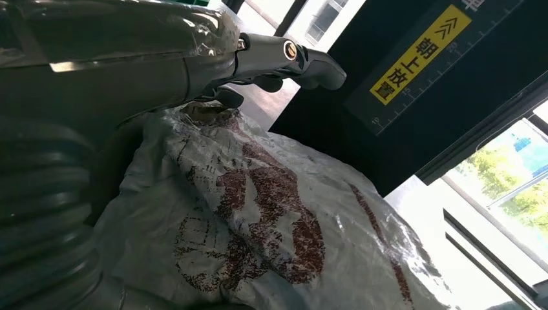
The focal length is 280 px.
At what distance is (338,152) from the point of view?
0.960 feet
